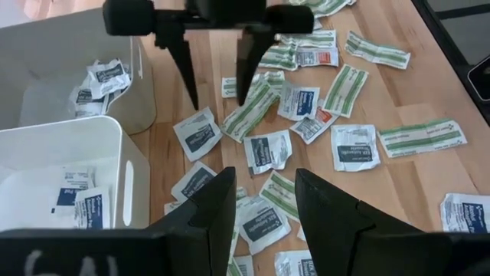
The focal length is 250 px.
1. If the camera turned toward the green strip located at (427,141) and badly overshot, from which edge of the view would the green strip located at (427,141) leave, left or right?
Left.
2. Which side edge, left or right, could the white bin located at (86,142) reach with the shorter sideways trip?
Left.
